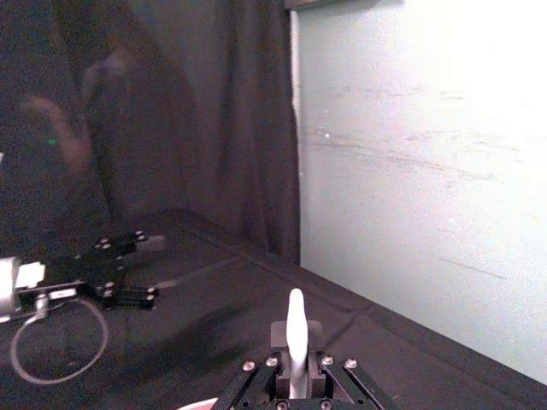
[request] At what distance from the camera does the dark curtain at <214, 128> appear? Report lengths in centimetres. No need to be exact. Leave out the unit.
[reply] 87
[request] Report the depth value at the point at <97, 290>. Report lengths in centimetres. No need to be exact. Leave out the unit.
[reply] 35
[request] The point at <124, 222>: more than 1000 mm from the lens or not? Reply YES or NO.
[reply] NO
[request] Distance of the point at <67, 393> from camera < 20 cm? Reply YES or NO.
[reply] NO
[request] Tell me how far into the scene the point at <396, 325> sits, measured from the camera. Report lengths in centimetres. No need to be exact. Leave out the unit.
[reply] 44
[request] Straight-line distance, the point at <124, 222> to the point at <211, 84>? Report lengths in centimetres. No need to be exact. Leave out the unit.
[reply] 40
